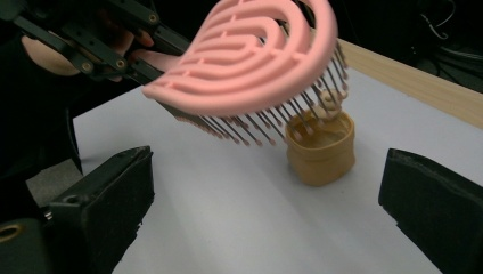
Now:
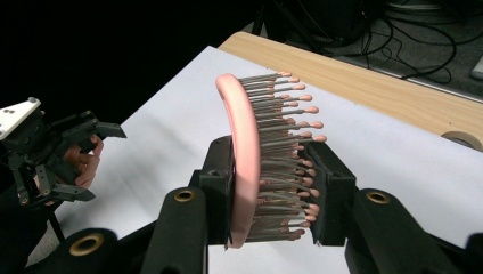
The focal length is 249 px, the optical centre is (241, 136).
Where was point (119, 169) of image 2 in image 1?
[149, 113]
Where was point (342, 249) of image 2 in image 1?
[374, 225]
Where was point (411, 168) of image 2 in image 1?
[466, 163]
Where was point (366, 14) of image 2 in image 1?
[415, 49]
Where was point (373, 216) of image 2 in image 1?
on the gripper
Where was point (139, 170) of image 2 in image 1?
[169, 117]
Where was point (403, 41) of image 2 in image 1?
hidden
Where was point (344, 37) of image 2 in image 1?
hidden
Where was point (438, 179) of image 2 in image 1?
out of view
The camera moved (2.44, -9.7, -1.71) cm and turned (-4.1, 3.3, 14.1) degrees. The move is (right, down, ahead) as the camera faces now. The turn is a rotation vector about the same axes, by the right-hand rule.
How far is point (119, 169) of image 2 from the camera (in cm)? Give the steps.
Match in image 1: (149, 113)
Lens distortion: small
With the camera's turn undone = (149, 113) rotated by (4.1, -3.3, -14.1) degrees = (127, 120)
Parallax in y = 120 − 169 = -49 px
Pixels from centre = 120 − 136 = -16 px
Depth = (focal length × move down − pixels from centre × move ahead) ÷ parallax = (249 × (-9.7) − (-16) × (-1.71)) ÷ (-49) = (-2415.3 − 27.36) ÷ (-49) = -2442.66 ÷ (-49) = 49.9 cm
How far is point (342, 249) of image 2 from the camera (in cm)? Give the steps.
Match in image 1: (374, 225)
Lens distortion: small
With the camera's turn undone = (374, 225) rotated by (4.1, -3.3, -14.1) degrees = (369, 172)
Parallax in y = 172 − 249 = -77 px
Pixels from centre = 172 − 136 = 36 px
Depth = (focal length × move down − pixels from centre × move ahead) ÷ parallax = (249 × (-9.7) − 36 × (-1.71)) ÷ (-77) = (-2415.3 − (-61.56)) ÷ (-77) = -2353.74 ÷ (-77) = 30.6 cm
